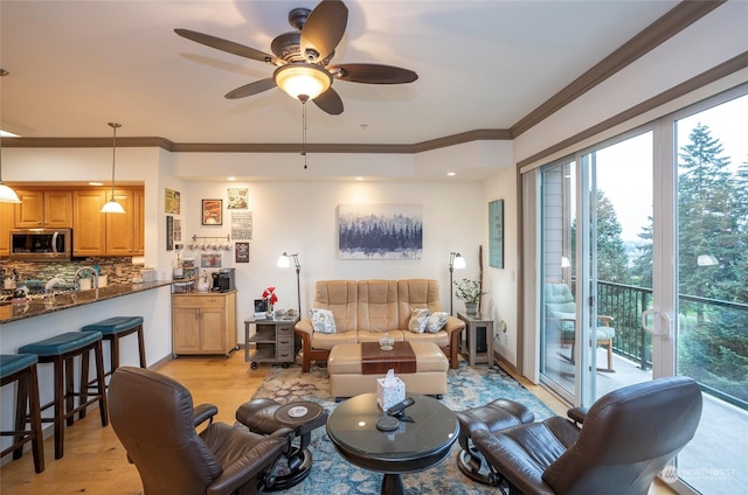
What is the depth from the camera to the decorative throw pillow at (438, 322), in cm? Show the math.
Edges: (425, 331), (449, 313)
True size parallel to the image plane ≈ 37.3 cm
Size in pixels = √((449 - 425)² + (331 - 313)²) = 30 px
Focal length ≈ 340 px
Depth = focal length · true size / size in pixels = 340 · 37.3 / 30 = 422.7 cm
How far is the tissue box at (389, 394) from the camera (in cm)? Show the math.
Edges: (384, 377), (384, 411)
True size parallel to the image plane ≈ 23.3 cm
Size in pixels = 411 - 377 = 34 px
Depth = focal length · true size / size in pixels = 340 · 23.3 / 34 = 233.0 cm
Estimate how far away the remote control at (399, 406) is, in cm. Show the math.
Edges: (388, 414), (414, 400)
True size parallel to the image plane ≈ 20.0 cm
Size in pixels = √((414 - 388)² + (414 - 400)²) = 30 px
Depth = focal length · true size / size in pixels = 340 · 20.0 / 30 = 226.7 cm
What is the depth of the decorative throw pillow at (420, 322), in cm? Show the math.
Edges: (424, 308), (416, 333)
True size parallel to the image plane ≈ 34.3 cm
Size in pixels = √((424 - 416)² + (333 - 308)²) = 26 px
Depth = focal length · true size / size in pixels = 340 · 34.3 / 26 = 448.5 cm
